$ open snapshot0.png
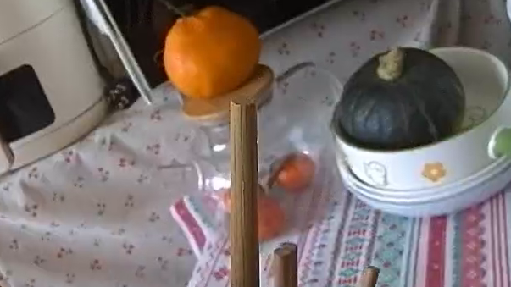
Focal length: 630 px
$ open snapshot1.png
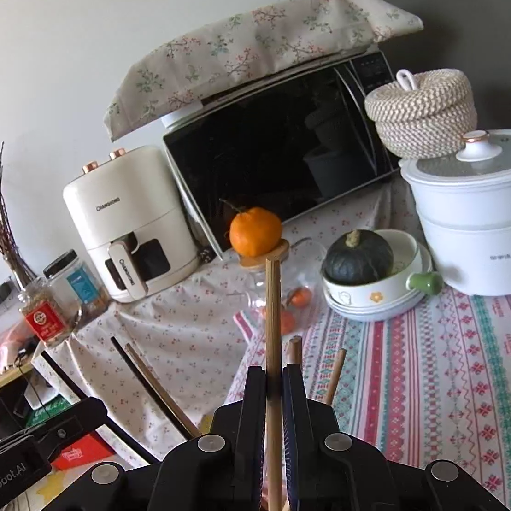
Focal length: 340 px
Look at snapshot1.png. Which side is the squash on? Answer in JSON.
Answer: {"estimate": "right"}
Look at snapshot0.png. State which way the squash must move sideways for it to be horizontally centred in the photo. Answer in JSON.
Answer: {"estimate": "left"}
